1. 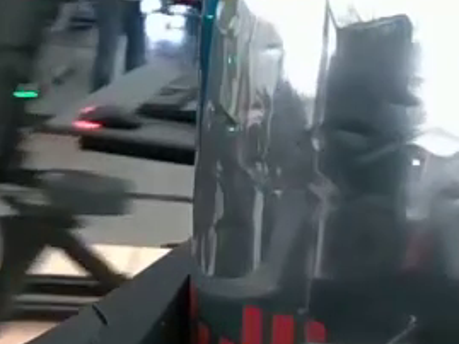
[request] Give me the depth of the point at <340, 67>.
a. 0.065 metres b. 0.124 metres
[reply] a
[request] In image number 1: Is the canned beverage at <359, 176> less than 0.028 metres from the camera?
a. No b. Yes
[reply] a
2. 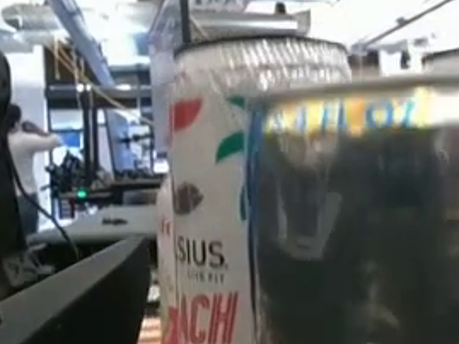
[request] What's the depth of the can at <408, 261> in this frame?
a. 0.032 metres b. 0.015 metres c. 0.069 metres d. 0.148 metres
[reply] c
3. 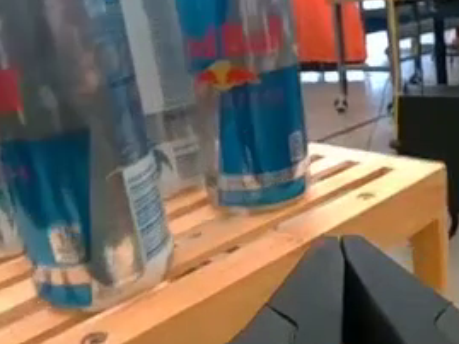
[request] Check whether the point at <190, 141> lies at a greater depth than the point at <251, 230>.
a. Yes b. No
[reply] a
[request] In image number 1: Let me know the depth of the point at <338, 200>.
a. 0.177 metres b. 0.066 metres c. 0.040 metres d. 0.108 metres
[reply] b
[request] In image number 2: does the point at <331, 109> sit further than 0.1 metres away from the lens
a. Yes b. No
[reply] b
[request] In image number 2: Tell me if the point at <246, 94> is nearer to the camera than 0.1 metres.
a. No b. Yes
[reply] a
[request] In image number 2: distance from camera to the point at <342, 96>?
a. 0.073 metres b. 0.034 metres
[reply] a
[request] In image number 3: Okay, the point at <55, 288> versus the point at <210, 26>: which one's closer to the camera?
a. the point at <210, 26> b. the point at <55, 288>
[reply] b
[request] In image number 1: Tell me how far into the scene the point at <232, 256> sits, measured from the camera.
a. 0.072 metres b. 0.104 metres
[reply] a
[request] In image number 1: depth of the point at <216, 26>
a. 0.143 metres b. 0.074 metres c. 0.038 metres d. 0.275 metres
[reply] b
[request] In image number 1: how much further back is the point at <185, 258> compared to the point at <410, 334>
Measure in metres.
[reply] 0.027 metres
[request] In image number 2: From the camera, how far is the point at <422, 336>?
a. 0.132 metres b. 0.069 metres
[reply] b
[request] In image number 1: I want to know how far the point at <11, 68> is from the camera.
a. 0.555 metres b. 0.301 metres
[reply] b
